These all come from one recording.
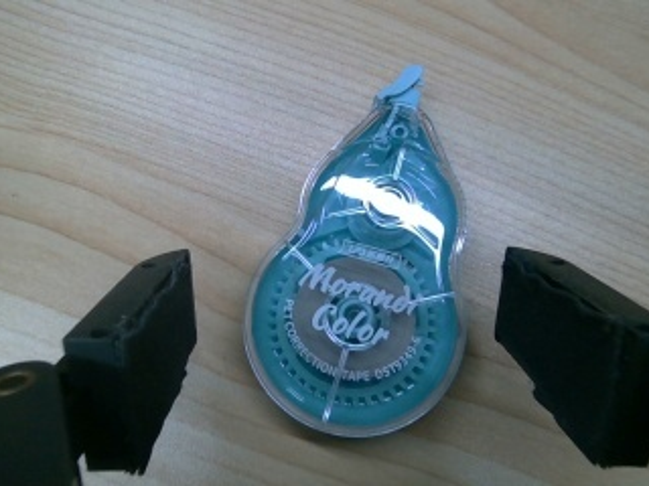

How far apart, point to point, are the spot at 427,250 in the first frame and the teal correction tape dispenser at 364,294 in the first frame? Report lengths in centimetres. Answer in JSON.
{"answer_cm": 1.9}

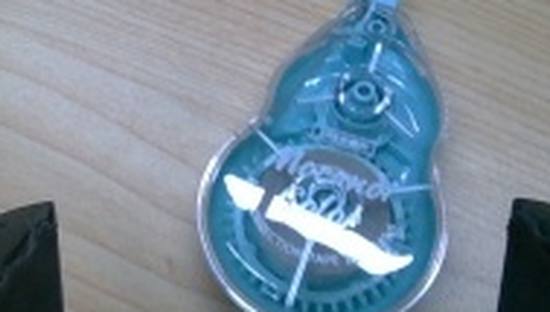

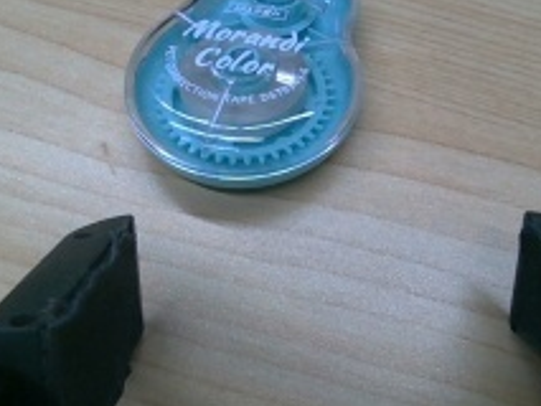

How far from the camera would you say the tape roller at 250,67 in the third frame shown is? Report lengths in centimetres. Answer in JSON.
{"answer_cm": 11.8}

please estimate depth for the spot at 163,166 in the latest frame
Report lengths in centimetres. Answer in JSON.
{"answer_cm": 12.6}

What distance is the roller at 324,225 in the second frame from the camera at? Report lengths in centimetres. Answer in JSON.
{"answer_cm": 13.1}

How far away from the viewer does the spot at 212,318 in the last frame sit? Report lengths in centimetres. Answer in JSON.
{"answer_cm": 10.7}

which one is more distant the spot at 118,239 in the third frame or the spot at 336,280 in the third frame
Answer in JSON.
{"answer": "spot at 336,280 in the third frame"}

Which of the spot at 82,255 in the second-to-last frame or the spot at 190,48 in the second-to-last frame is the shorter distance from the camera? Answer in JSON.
{"answer": "spot at 82,255 in the second-to-last frame"}

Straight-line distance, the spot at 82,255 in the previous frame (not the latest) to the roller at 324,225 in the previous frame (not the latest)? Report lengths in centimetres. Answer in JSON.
{"answer_cm": 5.5}

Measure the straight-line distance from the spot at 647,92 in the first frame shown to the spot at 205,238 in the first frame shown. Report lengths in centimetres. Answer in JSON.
{"answer_cm": 13.6}

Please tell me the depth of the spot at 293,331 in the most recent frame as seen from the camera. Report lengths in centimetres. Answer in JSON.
{"answer_cm": 10.6}

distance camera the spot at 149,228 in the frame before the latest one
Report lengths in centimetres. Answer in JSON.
{"answer_cm": 14.5}

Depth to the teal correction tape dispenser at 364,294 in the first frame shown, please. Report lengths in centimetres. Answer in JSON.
{"answer_cm": 10.2}

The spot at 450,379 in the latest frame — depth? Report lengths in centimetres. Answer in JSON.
{"answer_cm": 10.1}

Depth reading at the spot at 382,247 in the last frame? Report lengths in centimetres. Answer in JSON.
{"answer_cm": 11.4}

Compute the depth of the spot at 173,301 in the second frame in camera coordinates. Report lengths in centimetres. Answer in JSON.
{"answer_cm": 13.7}

